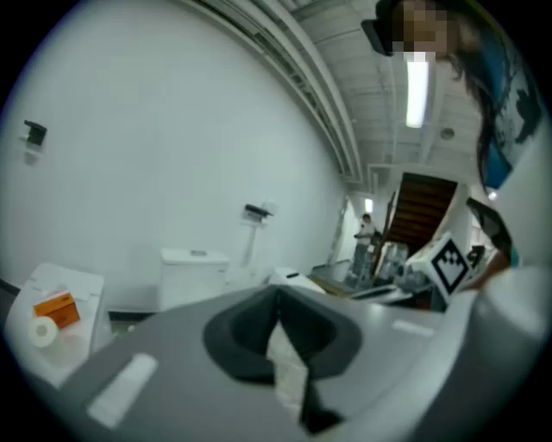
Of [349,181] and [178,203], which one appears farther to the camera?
[349,181]

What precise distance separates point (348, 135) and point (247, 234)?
6.680 feet

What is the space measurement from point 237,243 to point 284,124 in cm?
130.8

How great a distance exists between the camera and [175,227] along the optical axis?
73.3cm

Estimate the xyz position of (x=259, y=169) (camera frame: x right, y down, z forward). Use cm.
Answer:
(-16.2, -46.4, 112.0)

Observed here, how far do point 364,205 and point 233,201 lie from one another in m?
3.995

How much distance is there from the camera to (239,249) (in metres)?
1.136

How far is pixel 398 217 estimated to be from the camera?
2359 millimetres

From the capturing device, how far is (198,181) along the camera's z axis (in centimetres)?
78.9

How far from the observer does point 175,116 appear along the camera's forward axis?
562 mm

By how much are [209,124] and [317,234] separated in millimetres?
2149

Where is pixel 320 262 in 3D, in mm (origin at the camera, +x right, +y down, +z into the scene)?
(935, 887, 2667)

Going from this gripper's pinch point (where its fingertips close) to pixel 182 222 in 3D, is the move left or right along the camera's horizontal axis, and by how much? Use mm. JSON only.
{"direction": "left", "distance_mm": 644}

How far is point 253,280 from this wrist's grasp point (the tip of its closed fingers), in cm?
137.1

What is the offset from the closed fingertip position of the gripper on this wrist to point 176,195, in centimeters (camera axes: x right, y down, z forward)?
(-65.1, -21.7, 59.3)

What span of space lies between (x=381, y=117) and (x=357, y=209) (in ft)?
10.354

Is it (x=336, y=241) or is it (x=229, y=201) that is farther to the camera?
(x=336, y=241)

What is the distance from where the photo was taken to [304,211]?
5.847 ft

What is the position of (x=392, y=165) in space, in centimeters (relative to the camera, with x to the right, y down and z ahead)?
(195.9, -94.6, 167.3)

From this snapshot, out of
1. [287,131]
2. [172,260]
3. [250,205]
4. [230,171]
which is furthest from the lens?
[287,131]

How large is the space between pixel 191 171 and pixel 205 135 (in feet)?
0.888

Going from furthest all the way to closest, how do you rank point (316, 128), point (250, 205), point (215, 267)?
point (316, 128), point (250, 205), point (215, 267)

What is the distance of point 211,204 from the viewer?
0.887m

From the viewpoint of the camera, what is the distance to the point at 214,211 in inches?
35.88

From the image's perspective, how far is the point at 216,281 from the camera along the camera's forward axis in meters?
0.664

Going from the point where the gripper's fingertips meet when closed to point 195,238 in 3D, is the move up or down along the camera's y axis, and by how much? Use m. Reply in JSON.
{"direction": "down", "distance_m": 0.074}

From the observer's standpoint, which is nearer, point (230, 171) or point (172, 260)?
point (172, 260)
